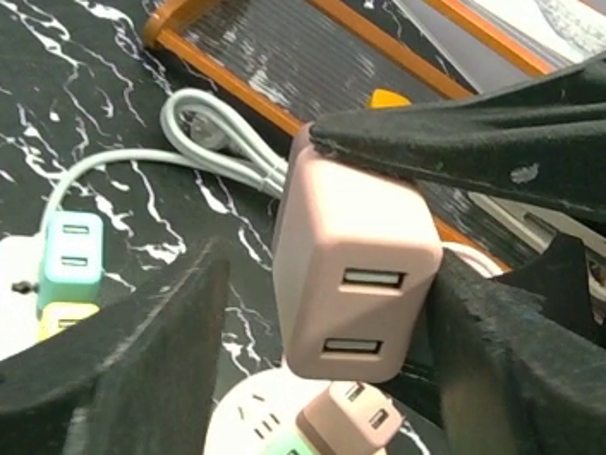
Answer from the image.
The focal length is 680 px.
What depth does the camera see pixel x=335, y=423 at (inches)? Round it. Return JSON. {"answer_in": 14}
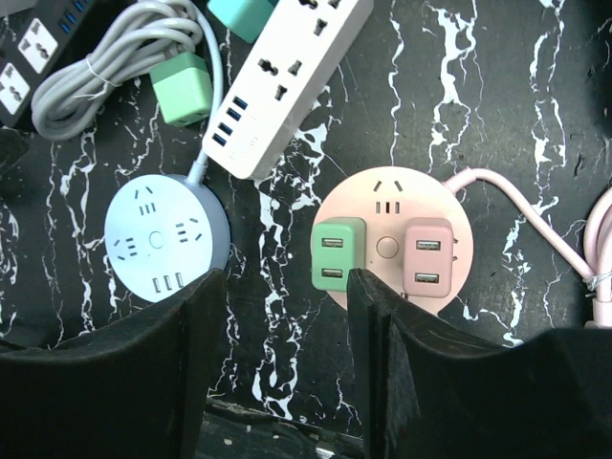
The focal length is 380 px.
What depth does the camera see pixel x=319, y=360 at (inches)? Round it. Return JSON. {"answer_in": 12}
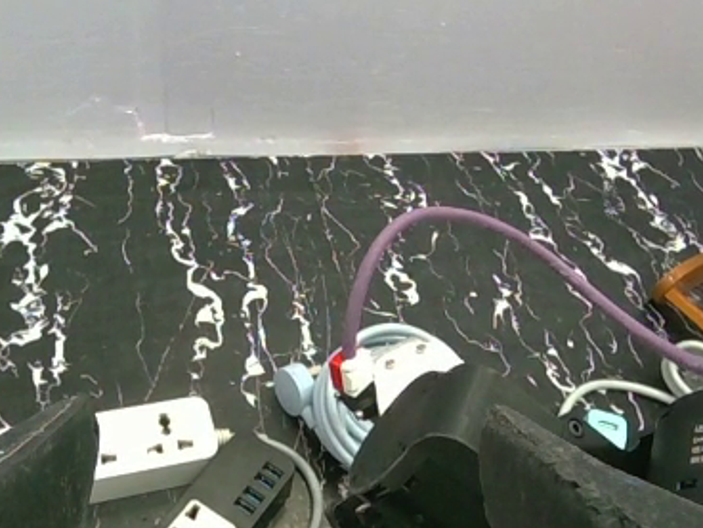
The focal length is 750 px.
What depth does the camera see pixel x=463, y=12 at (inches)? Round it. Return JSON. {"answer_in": 29}
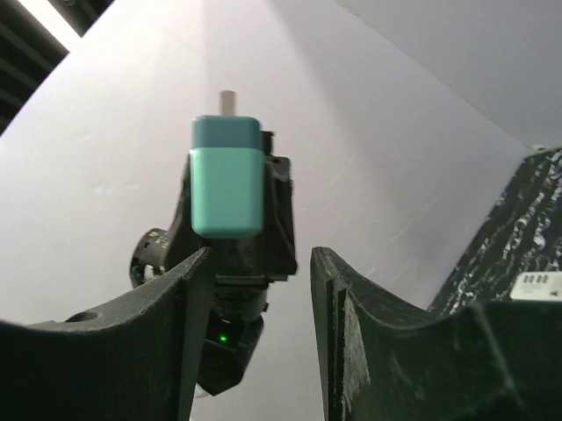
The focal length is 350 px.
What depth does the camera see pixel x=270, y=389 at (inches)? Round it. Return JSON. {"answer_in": 29}
